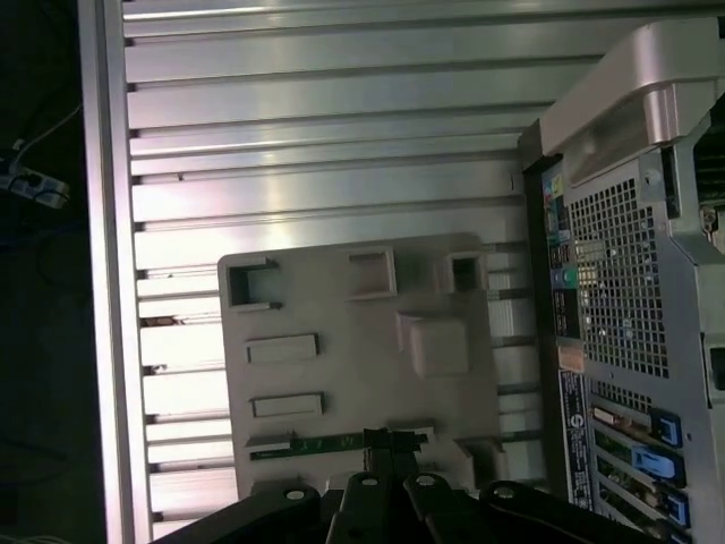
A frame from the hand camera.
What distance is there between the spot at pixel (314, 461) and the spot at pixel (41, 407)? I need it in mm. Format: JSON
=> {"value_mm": 1112}
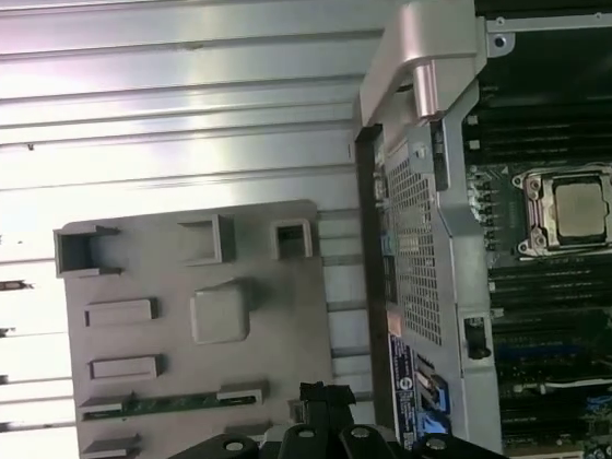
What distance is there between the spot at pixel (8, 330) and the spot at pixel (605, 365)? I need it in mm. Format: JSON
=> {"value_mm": 475}
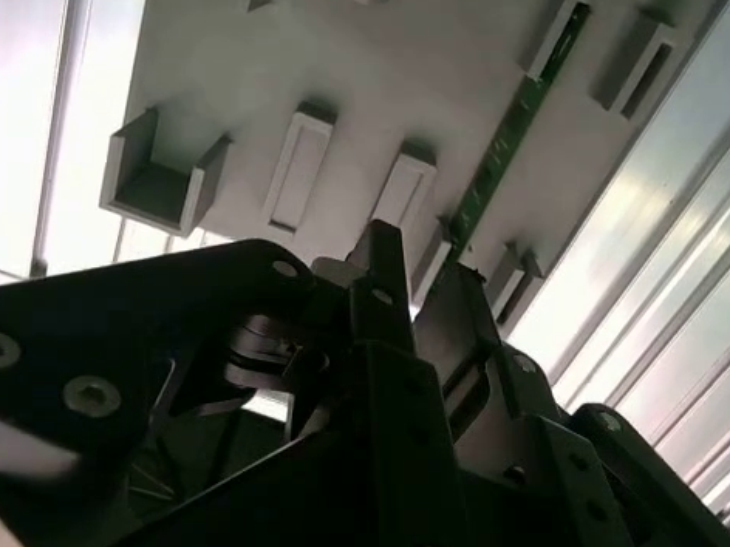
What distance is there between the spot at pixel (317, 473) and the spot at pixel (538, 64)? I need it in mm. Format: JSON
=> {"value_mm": 199}
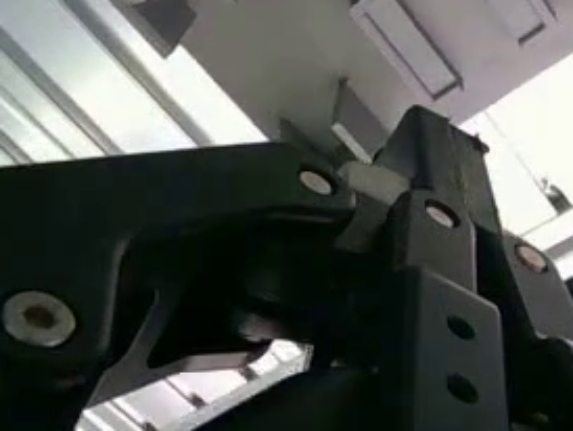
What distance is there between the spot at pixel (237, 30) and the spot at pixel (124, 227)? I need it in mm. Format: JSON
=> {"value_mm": 270}
